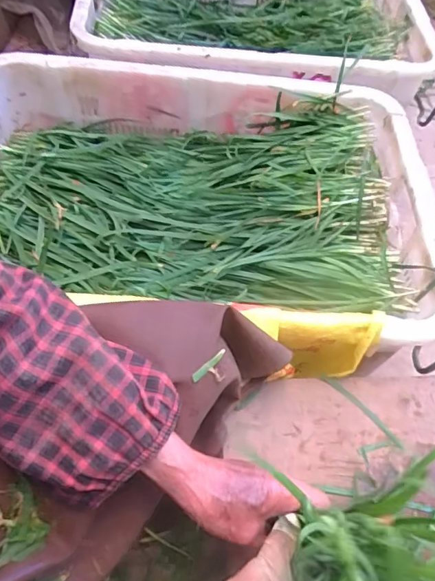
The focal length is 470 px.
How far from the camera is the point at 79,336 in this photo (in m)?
0.36

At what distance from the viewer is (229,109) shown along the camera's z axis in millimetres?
805

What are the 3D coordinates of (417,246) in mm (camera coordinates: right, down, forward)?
(273, -58, 634)

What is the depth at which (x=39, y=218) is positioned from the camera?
0.66 m

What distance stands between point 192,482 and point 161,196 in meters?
0.48

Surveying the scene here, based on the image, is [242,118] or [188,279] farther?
[242,118]

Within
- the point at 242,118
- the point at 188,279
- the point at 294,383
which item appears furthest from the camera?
the point at 242,118

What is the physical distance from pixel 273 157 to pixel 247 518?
0.57 metres

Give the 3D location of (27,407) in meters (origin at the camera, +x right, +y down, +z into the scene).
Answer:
(-0.138, 0.085, 0.342)

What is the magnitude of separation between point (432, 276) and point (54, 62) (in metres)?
0.65

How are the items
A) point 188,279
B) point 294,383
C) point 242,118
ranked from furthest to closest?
1. point 242,118
2. point 188,279
3. point 294,383

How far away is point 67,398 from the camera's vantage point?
13.79 inches

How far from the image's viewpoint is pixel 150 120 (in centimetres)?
82.0

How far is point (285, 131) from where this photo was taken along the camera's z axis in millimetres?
805

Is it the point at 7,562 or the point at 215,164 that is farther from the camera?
the point at 215,164

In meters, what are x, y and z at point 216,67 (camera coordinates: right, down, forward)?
(0.000, -0.375, 0.805)

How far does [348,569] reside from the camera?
0.26 m

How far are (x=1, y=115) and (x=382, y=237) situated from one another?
627 mm

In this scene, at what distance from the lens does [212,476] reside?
1.243 feet

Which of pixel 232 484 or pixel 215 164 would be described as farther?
pixel 215 164

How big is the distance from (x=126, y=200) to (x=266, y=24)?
613mm

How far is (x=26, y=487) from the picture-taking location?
41.2cm

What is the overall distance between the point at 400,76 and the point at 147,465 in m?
0.80
